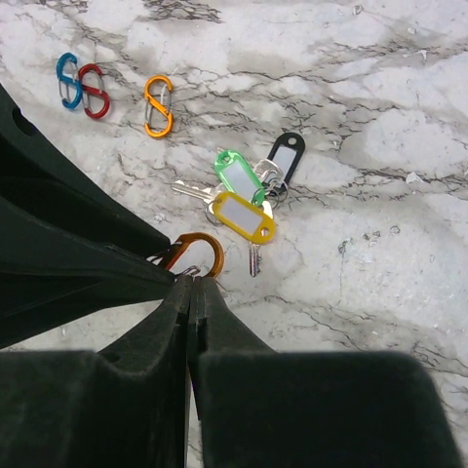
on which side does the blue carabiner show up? left
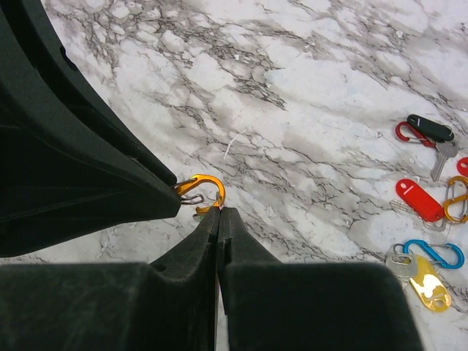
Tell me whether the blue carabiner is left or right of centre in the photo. right
